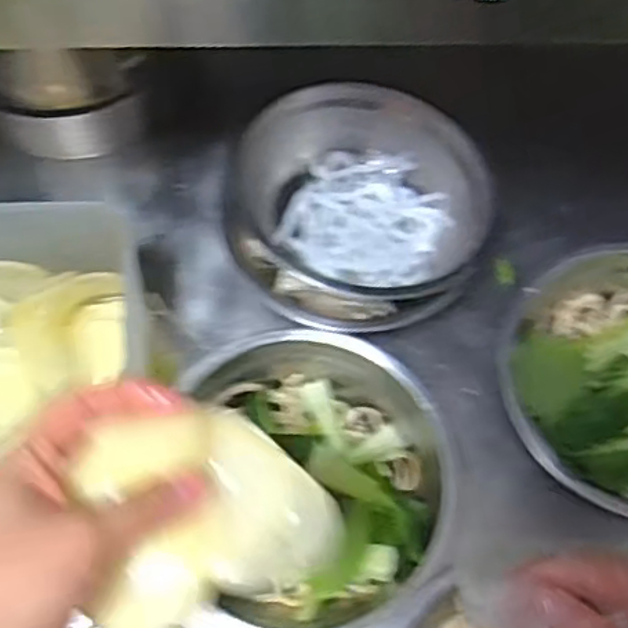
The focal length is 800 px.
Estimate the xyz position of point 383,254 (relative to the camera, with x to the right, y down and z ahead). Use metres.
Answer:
(0.051, -0.045, 0.589)

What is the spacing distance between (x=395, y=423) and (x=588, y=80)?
331mm

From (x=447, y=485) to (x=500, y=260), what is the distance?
0.669 feet

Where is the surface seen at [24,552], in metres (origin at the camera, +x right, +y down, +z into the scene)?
(-0.097, 0.080, 0.269)

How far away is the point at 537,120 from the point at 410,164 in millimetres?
132

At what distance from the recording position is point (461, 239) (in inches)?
23.37

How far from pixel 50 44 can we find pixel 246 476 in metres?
0.434

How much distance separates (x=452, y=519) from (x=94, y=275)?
0.287m

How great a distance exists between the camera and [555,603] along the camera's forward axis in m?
0.335

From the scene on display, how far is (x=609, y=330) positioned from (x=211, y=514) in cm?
37.4

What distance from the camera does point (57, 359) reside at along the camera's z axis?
1.803ft

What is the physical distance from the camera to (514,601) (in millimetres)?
346

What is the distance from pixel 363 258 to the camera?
58.5 centimetres

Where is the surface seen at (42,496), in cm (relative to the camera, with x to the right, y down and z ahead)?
(-10.1, 6.7, 29.7)

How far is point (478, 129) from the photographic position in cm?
67.4

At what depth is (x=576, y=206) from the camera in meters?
0.672

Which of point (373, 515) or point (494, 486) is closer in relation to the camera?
point (373, 515)

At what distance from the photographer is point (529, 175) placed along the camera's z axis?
677mm

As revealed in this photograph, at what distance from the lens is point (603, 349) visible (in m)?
0.580
